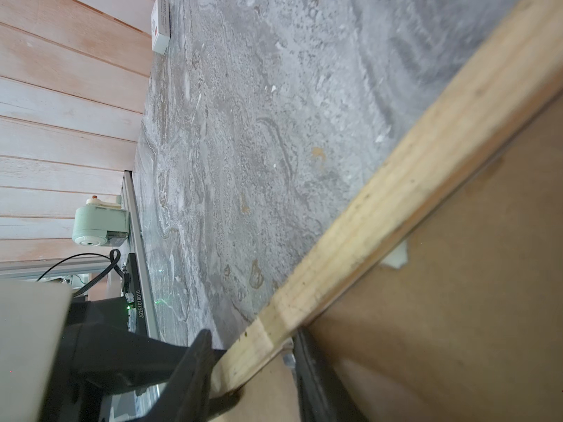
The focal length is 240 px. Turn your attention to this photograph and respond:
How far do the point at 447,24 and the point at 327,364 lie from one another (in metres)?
0.103

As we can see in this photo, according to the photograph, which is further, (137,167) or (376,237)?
(137,167)

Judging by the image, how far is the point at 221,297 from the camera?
0.170 metres

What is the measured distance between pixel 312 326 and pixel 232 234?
0.278ft

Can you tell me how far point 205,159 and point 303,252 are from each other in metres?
0.127

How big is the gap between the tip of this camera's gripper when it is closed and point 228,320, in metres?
0.076

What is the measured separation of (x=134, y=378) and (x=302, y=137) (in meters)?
0.150

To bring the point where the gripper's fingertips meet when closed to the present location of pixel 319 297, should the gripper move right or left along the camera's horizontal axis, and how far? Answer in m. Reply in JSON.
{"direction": "right", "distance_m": 0.025}

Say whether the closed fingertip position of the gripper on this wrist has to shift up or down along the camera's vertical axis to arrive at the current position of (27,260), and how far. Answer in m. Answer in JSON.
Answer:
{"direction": "down", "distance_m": 0.068}

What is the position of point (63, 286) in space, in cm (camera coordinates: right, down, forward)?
(-6.0, 1.9, 5.8)

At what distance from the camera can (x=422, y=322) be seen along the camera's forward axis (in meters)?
0.070

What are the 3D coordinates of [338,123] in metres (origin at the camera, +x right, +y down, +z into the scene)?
(0.023, -0.035, 0.103)

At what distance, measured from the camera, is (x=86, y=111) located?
0.406 metres

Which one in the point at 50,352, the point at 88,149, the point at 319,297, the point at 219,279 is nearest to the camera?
the point at 50,352

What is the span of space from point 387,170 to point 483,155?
0.062ft

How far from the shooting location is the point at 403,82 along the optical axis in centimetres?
8.5

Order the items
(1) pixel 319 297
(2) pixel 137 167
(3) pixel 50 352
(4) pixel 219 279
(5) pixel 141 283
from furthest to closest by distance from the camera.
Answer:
(2) pixel 137 167 → (5) pixel 141 283 → (4) pixel 219 279 → (1) pixel 319 297 → (3) pixel 50 352

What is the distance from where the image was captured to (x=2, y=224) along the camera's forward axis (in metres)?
0.443

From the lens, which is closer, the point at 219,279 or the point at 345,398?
the point at 345,398

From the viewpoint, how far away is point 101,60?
1.228ft

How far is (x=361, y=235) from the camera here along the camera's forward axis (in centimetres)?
7.3

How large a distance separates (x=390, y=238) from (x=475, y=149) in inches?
1.03

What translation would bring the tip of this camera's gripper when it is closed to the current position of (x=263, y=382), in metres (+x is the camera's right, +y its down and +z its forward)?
(0.003, 0.030, 0.023)

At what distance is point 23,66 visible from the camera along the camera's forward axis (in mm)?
325

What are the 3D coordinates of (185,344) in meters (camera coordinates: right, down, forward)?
(-0.093, 0.119, 0.217)

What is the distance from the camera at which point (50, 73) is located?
0.348m

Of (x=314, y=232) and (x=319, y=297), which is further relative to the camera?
(x=314, y=232)
